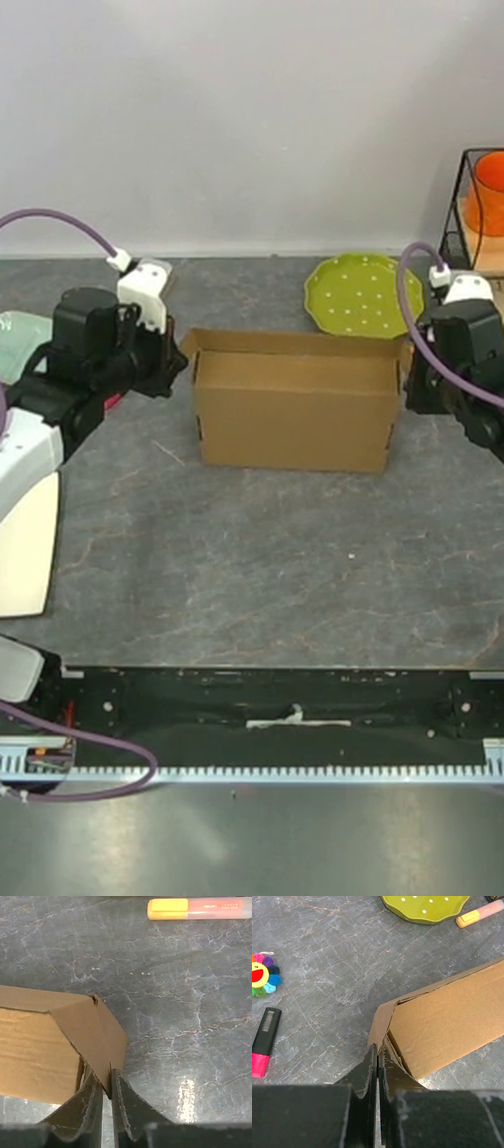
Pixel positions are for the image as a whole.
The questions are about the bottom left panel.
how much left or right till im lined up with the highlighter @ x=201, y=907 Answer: 0.104 m to the right.
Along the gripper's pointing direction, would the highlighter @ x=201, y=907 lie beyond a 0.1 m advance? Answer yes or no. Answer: Yes.
